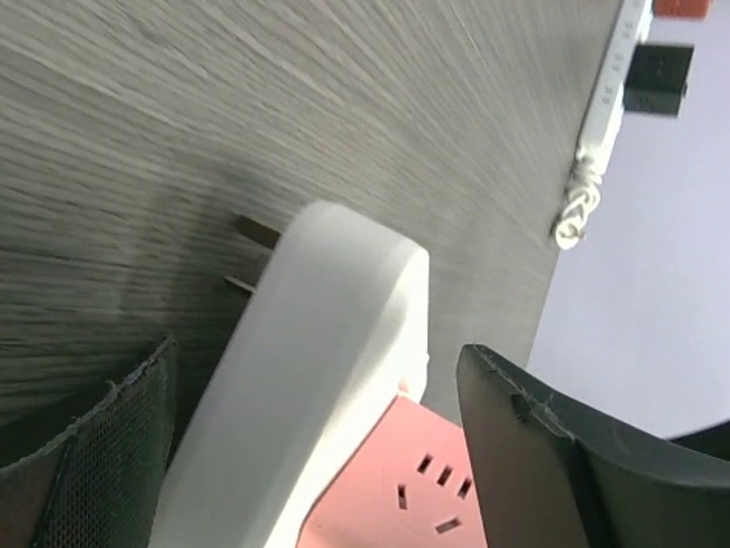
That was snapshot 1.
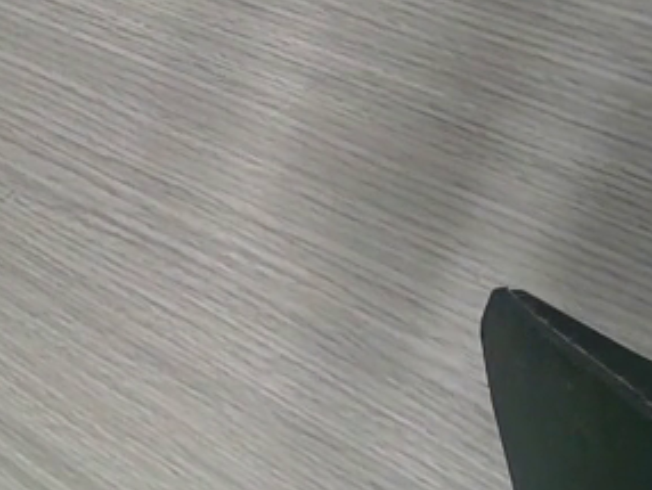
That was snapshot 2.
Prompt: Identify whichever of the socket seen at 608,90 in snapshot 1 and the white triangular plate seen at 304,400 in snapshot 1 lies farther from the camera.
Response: The socket, I'd say.

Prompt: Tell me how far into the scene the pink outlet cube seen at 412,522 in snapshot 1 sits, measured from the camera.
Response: Its depth is about 16.2 centimetres.

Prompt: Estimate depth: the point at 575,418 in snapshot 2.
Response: Around 11.3 centimetres.

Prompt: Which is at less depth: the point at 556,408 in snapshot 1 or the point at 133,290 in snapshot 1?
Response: Should be the point at 556,408 in snapshot 1.

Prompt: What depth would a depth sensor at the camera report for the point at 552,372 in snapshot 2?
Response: About 12.0 centimetres.

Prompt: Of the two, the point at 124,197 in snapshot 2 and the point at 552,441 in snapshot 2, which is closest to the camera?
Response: Should be the point at 552,441 in snapshot 2.

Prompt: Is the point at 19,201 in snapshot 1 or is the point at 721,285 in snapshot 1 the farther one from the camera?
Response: That would be the point at 721,285 in snapshot 1.

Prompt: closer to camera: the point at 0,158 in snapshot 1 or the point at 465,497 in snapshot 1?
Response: The point at 0,158 in snapshot 1 is the nearer one.

